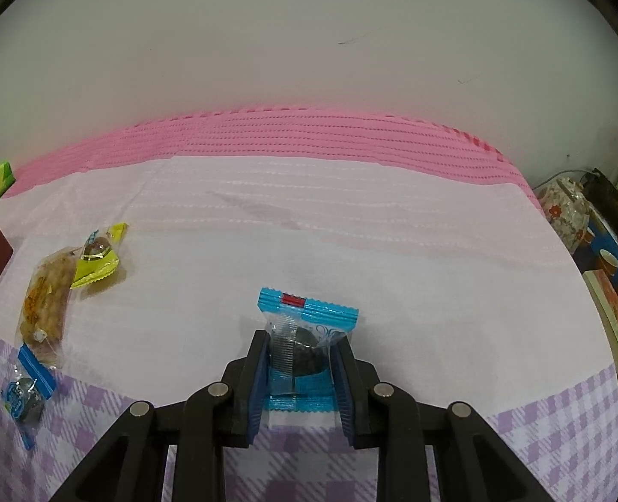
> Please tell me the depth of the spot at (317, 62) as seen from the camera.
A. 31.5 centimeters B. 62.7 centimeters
A
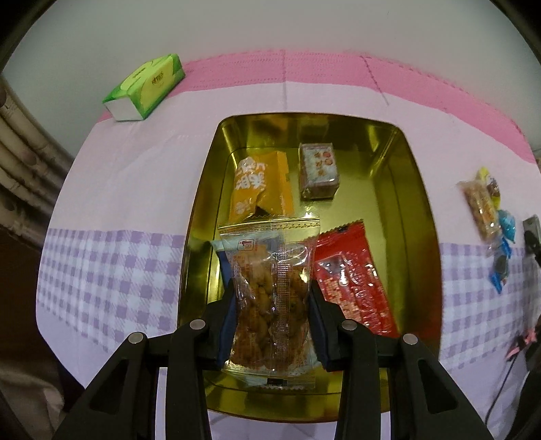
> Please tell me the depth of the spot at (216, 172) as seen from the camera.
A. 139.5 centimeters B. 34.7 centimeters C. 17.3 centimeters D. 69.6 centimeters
C
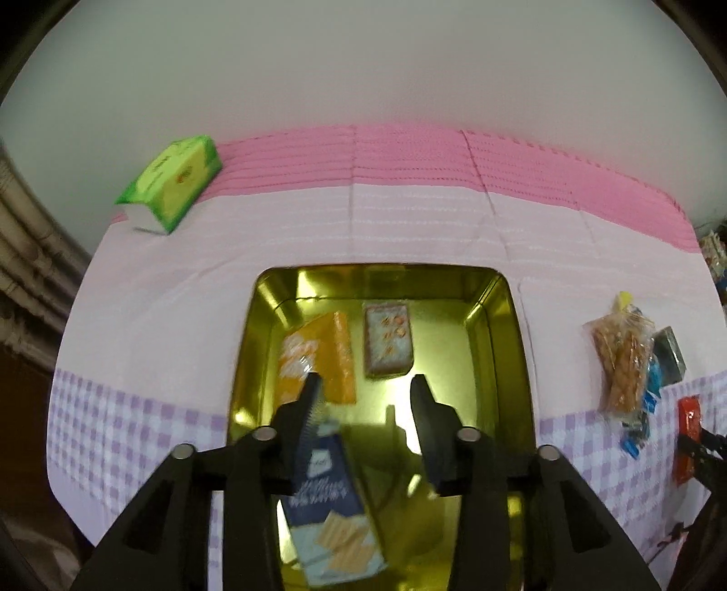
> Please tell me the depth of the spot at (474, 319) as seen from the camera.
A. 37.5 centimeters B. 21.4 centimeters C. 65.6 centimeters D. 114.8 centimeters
B
